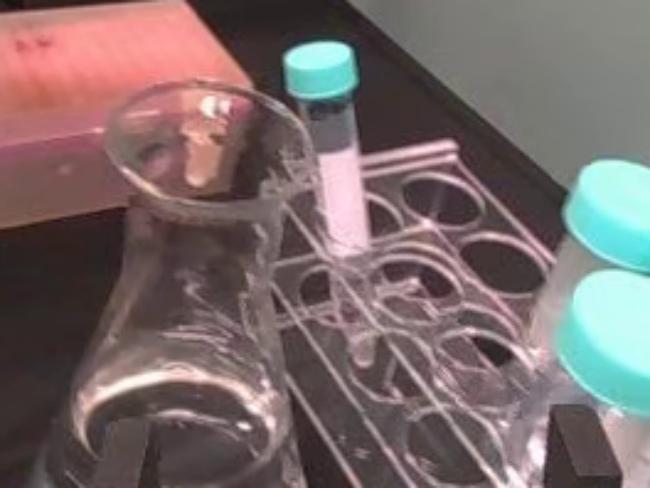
> What is the true 3D distance from the spot at column 631, row 267 to the flask at column 176, row 383? A rough figure will do. Reply in plain English.
Estimated: 12 cm.
> What is the true 3D distance from the spot at column 212, row 225 to the spot at column 220, row 390? A rough figure will do. Reply in plain English.
Estimated: 6 cm.
> What is the true 3D distance from the spot at column 131, row 282 to the spot at column 33, row 65? A rough figure will do. Reply in plain English.
Estimated: 20 cm.
> What is the true 3D distance from the spot at column 510, row 173 to the spot at column 449, row 114? A rough figure will do. Reply in plain English.
Estimated: 6 cm.
